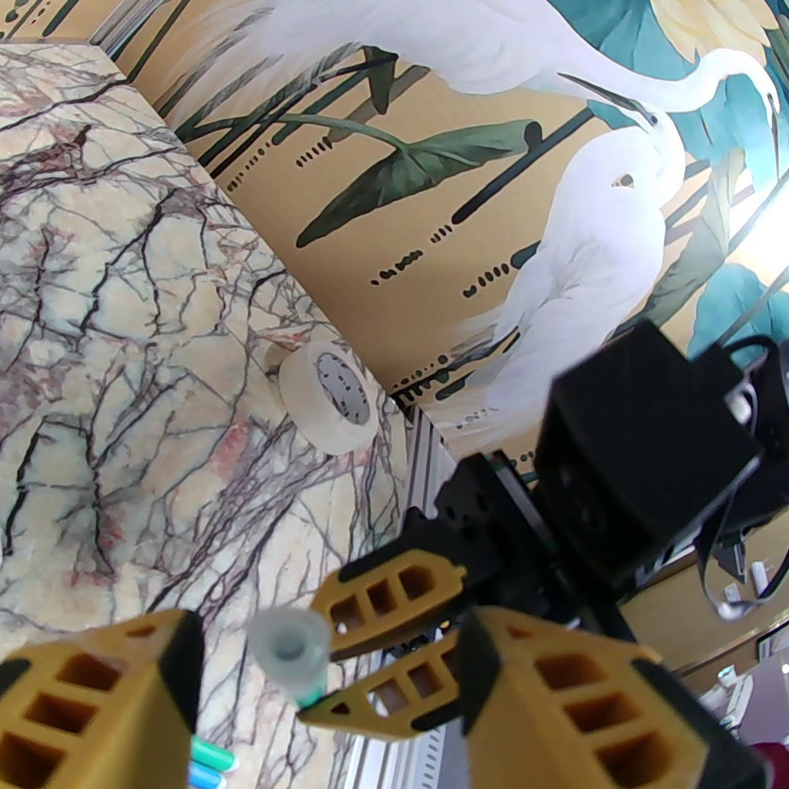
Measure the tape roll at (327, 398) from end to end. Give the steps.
True size ≈ 11.2 cm
Edges: (300, 348), (357, 448)
Size in the image = √((357 - 300)² + (448 - 348)²) = 115 px
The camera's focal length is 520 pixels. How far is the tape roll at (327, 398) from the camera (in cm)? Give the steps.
Distance from the camera = focal length · true size / size in the image = 520 · 11.2 / 115 = 50.6 cm
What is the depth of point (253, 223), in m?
0.682
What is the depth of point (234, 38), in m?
0.562
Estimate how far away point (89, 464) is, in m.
0.285
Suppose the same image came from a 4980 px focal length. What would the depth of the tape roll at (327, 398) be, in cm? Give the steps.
Distance from the camera = focal length · true size / size in the image = 4980 · 11.2 / 115 = 485.0 cm
